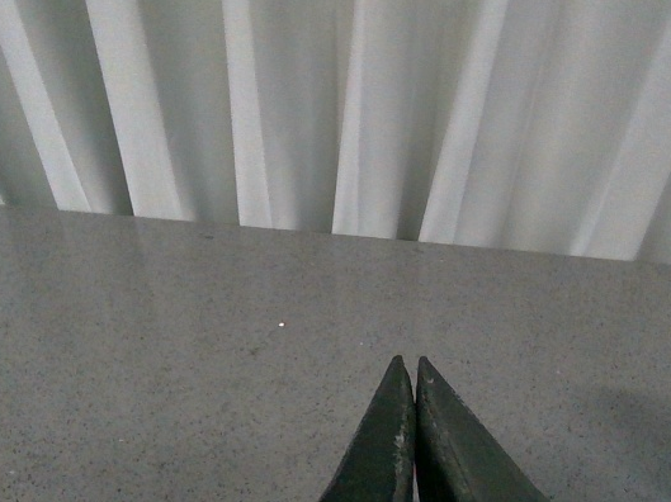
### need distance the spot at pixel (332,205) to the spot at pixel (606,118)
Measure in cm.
34.9 centimeters

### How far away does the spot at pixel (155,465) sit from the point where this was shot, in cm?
37.9 centimeters

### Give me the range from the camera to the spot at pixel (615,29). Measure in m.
0.507 meters

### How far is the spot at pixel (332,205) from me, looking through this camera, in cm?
69.8 centimeters

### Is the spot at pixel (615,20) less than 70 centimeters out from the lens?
yes

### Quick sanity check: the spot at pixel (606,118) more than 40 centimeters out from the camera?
yes

